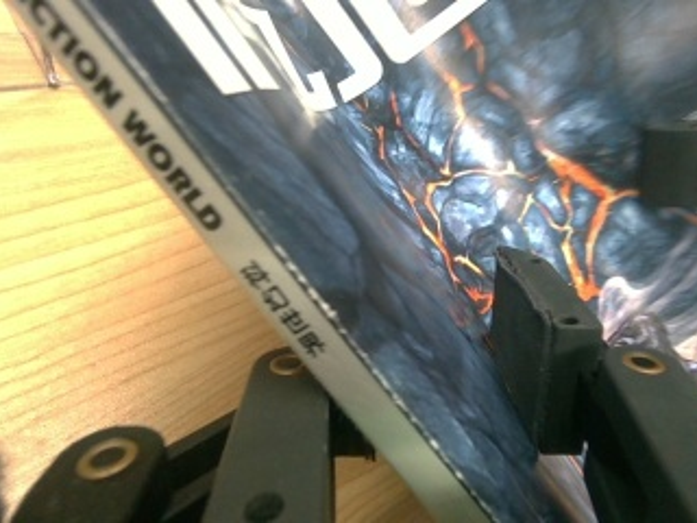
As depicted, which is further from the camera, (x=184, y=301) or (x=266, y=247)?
(x=184, y=301)

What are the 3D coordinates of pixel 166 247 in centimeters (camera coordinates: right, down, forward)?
(-6.8, -0.5, 18.2)

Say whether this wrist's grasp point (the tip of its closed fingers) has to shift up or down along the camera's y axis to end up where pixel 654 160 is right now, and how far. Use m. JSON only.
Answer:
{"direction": "up", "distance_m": 0.036}

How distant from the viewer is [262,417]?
6.4cm

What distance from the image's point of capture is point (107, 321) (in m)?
0.160

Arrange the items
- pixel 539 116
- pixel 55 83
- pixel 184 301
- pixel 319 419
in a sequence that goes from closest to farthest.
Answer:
pixel 319 419
pixel 539 116
pixel 184 301
pixel 55 83

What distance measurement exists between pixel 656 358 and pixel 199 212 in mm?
73

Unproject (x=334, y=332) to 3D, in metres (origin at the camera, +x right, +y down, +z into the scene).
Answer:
(-0.002, 0.010, 0.069)

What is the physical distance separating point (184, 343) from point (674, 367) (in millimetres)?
141

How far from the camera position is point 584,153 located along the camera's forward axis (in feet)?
0.453

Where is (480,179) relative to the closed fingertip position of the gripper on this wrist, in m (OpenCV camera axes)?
(0.020, -0.031, 0.029)

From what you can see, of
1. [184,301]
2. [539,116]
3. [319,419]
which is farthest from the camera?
[184,301]

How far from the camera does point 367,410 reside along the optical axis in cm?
6.3

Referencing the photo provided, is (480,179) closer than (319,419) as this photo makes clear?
No

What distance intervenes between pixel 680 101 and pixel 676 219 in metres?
0.037

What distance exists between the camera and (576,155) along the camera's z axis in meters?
0.139

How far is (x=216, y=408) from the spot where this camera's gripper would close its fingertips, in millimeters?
83

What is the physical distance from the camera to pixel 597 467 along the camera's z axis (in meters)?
0.068

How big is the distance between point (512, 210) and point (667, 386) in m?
0.087

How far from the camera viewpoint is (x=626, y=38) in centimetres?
12.7

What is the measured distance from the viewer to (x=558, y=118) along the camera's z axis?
136mm

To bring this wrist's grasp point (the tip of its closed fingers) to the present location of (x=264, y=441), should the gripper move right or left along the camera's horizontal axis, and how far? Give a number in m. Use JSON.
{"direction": "left", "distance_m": 0.030}

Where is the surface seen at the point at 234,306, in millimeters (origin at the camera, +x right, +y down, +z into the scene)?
(-41, 16, 175)

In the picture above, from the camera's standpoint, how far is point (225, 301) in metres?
0.175

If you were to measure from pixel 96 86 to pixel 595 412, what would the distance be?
0.288 feet

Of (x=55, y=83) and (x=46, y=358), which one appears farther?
(x=55, y=83)

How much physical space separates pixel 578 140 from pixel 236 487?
0.435ft
